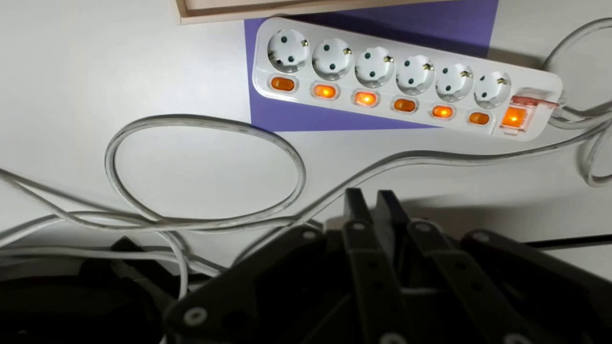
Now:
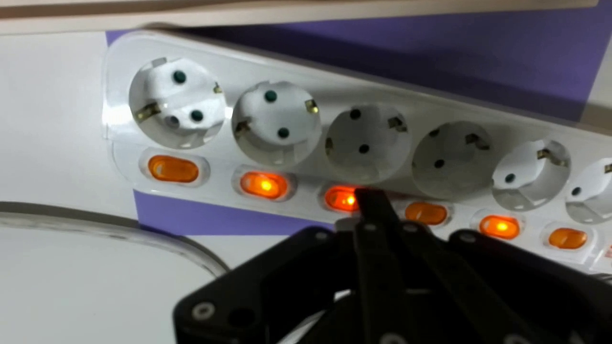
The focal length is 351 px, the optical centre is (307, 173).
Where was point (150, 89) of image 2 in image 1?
[270, 46]
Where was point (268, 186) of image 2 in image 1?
[326, 92]
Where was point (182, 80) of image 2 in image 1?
[285, 41]
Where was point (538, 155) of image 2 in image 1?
[461, 75]
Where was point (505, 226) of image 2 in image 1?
[445, 112]
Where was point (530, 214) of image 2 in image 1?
[457, 104]
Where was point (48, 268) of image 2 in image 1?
[201, 152]
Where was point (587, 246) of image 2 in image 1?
[490, 123]
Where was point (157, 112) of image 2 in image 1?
[273, 57]
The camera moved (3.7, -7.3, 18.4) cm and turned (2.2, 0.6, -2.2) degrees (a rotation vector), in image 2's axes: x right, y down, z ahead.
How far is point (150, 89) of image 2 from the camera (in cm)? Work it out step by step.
In image 1: (270, 46)
Lens distortion: small
Without the rotation = (270, 46) rotated by (-2.2, -0.6, 2.2) degrees = (271, 60)
Shift in x = 271 − 150 = 121 px
Pixels from centre = 271 − 307 = -36 px
Depth = (focal length × move right − pixels from centre × move ahead) / shift = (351 × 3.7 − (-36) × 18.4) / 121 = (1298.7 − (-662.4)) / 121 = 1961.1 / 121 = 16.2 cm
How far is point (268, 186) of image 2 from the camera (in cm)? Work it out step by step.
In image 1: (326, 92)
Lens distortion: small
Without the rotation = (326, 92) rotated by (-2.2, -0.6, 2.2) degrees = (325, 107)
Shift in y = 107 − 186 = -79 px
Pixels from centre = 107 − 173 = -66 px
Depth = (focal length × move down − pixels from centre × move ahead) / shift = (351 × (-7.3) − (-66) × 18.4) / (-79) = (-2562.3 − (-1214.4)) / (-79) = -1347.9 / (-79) = 17.1 cm
